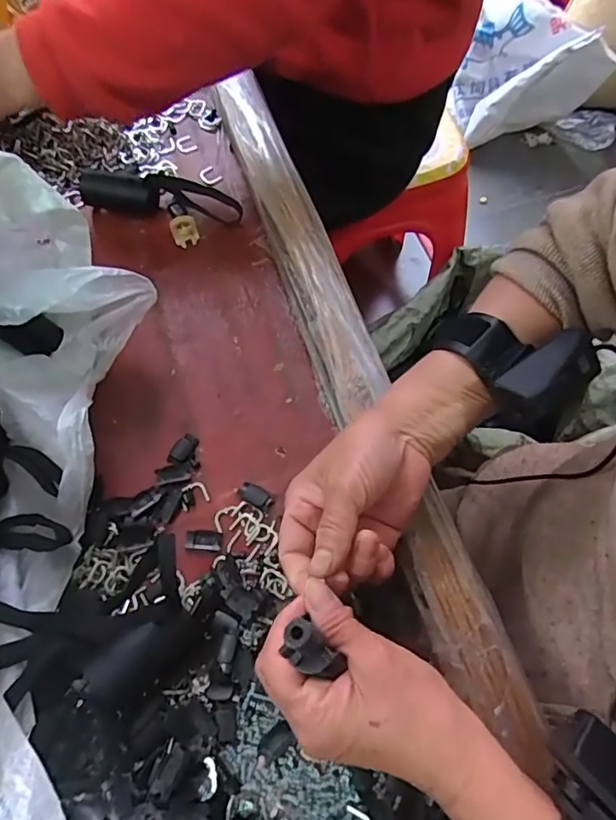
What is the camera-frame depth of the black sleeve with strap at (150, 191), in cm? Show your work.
Edge pixels: (79, 190), (241, 205)
Physical size across the view: about 14.2 cm
Size in the image = sqrt((241 - 79)^2 + (205 - 190)^2) = 163 px
Focal length: about 530 px
Depth = focal length * physical size / size in the image = 530 * 14.2 / 163 = 46.2 cm
